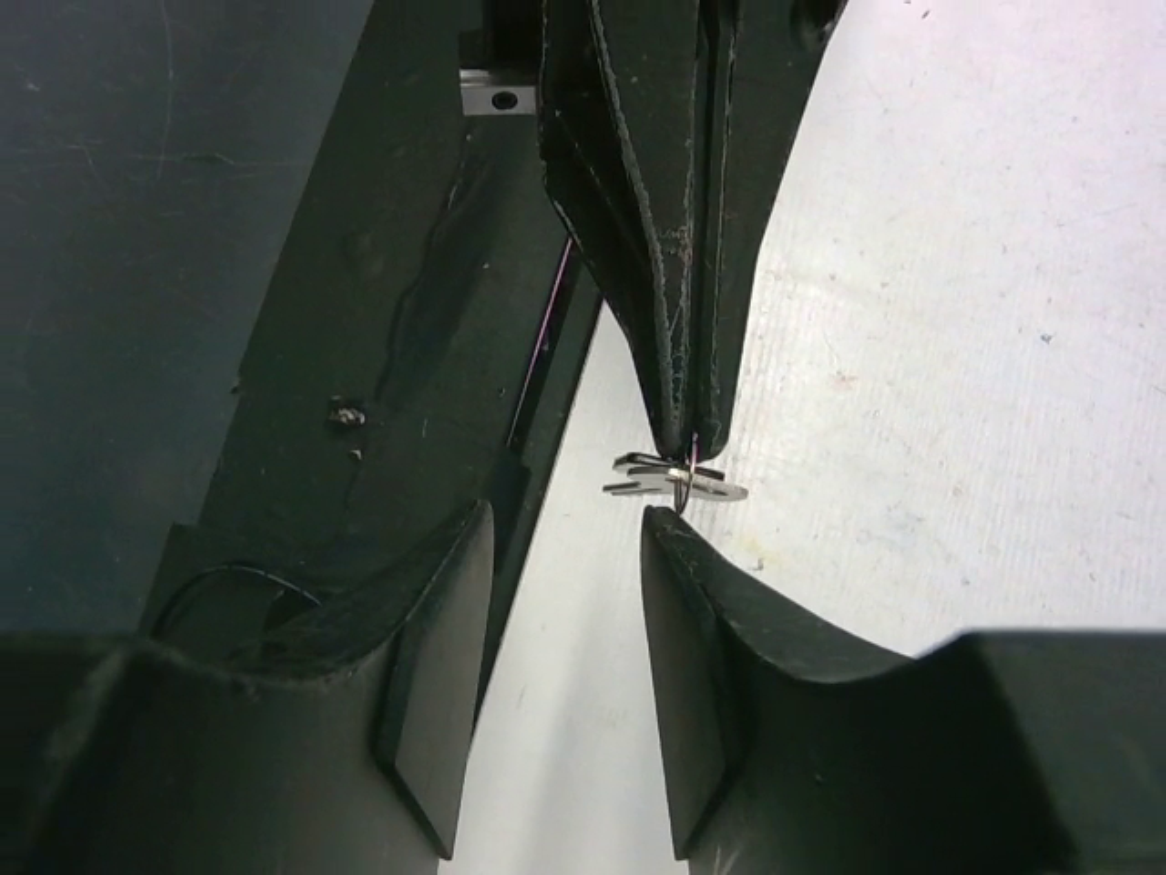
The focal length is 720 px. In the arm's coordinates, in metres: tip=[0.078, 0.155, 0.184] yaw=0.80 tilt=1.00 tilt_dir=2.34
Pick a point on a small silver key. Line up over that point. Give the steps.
Small silver key: pixel (678, 480)
Spot straight below the gripper: (552, 529)
Gap right in the image ≈ 0.023 m
Gap up in the image ≈ 0.010 m
Image right, in the arm's axes = (cos(yaw), sin(yaw)) = (cos(0.80), sin(0.80)) = (0.697, 0.717)
Image up, in the arm's axes = (-sin(yaw), cos(yaw)) = (-0.717, 0.697)
Move = gap right × image right + gap up × image up = 0.023 × (0.697, 0.717) + 0.010 × (-0.717, 0.697) = (0.009, 0.023) m
Target = tip + move = (0.078, 0.155) + (0.009, 0.023) = (0.087, 0.178) m
Distance to move = √(0.009² + 0.023²) = 0.025 m
Lined up already (within 0.02 m)? 0.025 ≥ 0.02, so no
